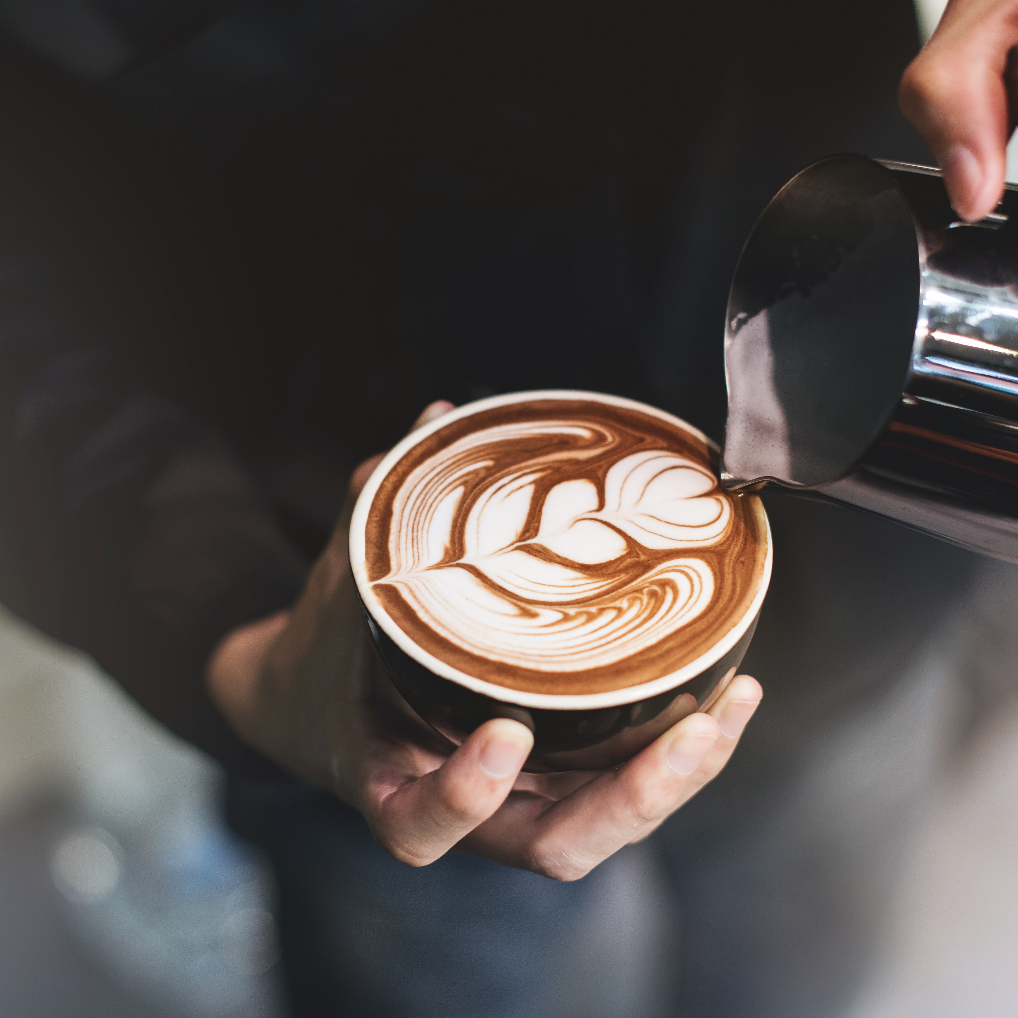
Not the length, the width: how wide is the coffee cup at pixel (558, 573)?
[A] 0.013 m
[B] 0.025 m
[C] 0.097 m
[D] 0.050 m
C
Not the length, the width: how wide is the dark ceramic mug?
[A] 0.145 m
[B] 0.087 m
B
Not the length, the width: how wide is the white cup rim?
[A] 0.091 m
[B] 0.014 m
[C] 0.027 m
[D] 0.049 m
A
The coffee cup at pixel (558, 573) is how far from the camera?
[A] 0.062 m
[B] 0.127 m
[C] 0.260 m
C
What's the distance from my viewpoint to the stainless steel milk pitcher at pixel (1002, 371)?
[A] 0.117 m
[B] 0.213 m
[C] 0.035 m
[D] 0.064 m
B
